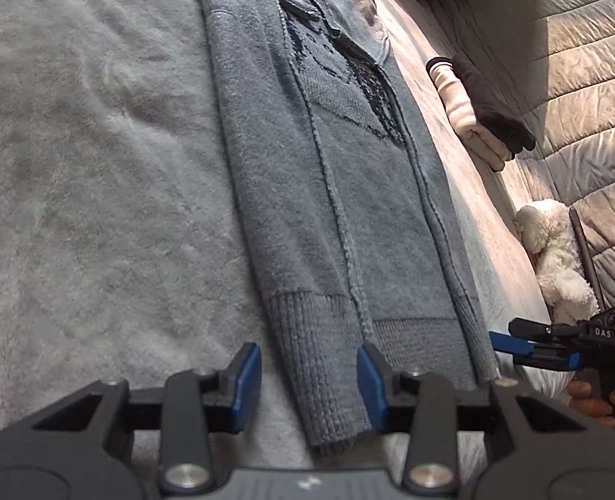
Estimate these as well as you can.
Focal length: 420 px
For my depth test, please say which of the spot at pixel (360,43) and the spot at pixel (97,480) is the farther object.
The spot at pixel (360,43)
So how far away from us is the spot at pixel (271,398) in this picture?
0.157m
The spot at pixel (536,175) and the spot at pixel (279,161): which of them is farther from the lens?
The spot at pixel (536,175)
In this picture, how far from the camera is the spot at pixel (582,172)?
0.838m
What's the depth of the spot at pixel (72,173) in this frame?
0.128m
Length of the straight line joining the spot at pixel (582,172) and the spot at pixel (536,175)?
0.125m
